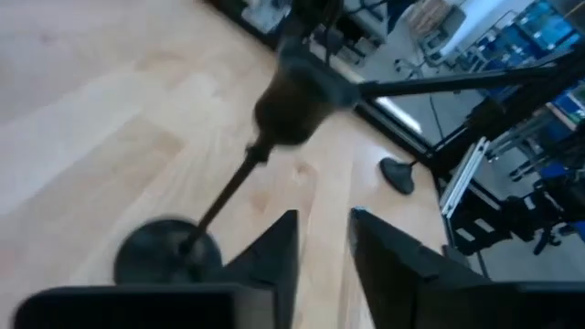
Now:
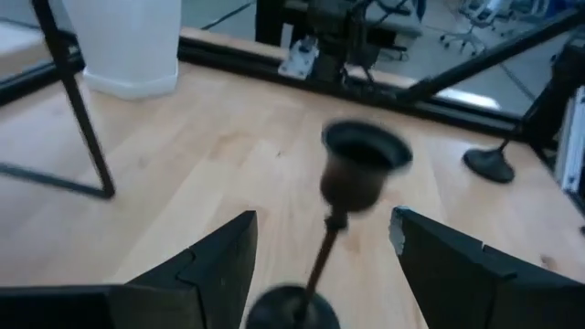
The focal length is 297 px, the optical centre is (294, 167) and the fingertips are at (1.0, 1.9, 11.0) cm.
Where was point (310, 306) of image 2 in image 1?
[198, 243]
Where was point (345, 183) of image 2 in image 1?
[283, 109]
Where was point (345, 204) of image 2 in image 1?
[273, 132]
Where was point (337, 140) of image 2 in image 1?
[288, 62]
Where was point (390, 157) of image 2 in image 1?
[333, 100]
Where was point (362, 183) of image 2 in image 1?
[299, 115]
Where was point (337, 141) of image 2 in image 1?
[287, 63]
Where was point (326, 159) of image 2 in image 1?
[271, 79]
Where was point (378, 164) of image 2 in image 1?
[321, 99]
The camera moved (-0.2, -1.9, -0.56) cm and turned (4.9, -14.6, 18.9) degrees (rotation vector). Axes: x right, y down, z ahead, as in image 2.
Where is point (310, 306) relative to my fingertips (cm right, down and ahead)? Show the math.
In image 1: (198, 243)
Lens distortion: small
Corrected for the turn = (198, 243) rotated by (-4.9, 14.6, -18.9) degrees = (307, 282)
Disparity in y = 282 - 306 = -24 px
Pixels from centre = 282 - 167 = 115 px
Depth = (focal length · move down - pixels from centre · move ahead) / disparity = (297 · (-1.9) - 115 · (-0.56)) / (-24) = (-564.3 - (-64.4)) / (-24) = -499.9 / (-24) = 20.8 cm
Right of the camera = (x - centre x) · depth / focal length = (310 - 294) · 20.8 / 297 = 1.1 cm
Down from the camera = (y - centre y) · depth / focal length = (306 - 167) · 20.8 / 297 = 9.7 cm
Offset = (right, down, depth) - fingertips = (1.1, 9.7, 20.8) - (1.0, 1.9, 11.0) = (0.1, 7.8, 9.8) cm
Between the fingers? no
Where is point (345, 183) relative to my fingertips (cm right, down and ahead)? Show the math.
In image 1: (283, 109)
Lens distortion: small
Corrected for the turn = (283, 109) rotated by (-4.9, 14.6, -18.9) degrees = (344, 128)
Disparity in y = 128 - 183 = -55 px
Pixels from centre = 128 - 167 = -39 px
Depth = (focal length · move down - pixels from centre · move ahead) / disparity = (297 · (-1.9) - (-39) · (-0.56)) / (-55) = (-564.3 - 21.84) / (-55) = -586.14 / (-55) = 10.7 cm
Right of the camera = (x - centre x) · depth / focal length = (345 - 294) · 10.7 / 297 = 1.8 cm
Down from the camera = (y - centre y) · depth / focal length = (183 - 167) · 10.7 / 297 = 0.6 cm
Offset = (right, down, depth) - fingertips = (1.8, 0.6, 10.7) - (1.0, 1.9, 11.0) = (0.8, -1.3, -0.3) cm
Between the fingers? maybe
